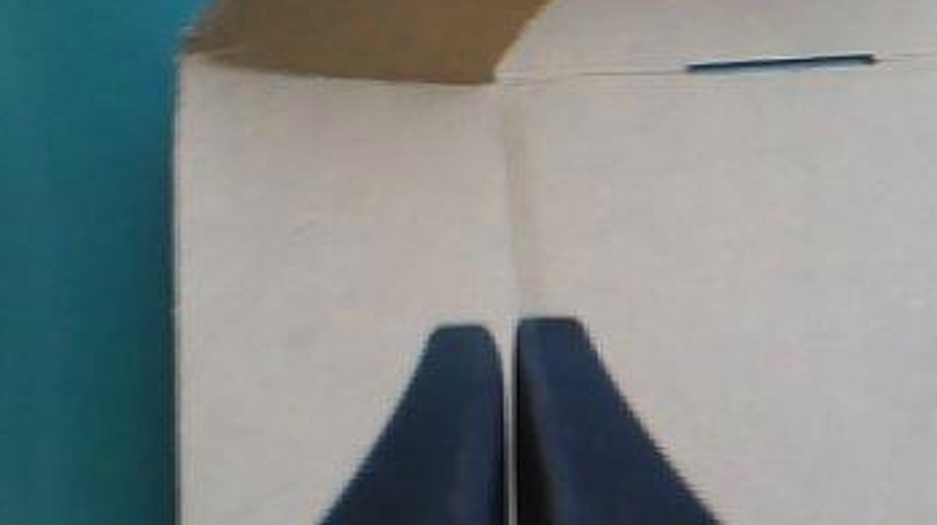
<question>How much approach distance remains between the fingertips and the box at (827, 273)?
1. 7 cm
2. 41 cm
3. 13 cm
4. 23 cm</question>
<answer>4</answer>
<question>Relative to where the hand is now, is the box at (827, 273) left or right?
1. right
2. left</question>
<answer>1</answer>
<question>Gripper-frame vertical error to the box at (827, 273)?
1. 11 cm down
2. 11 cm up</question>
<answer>1</answer>
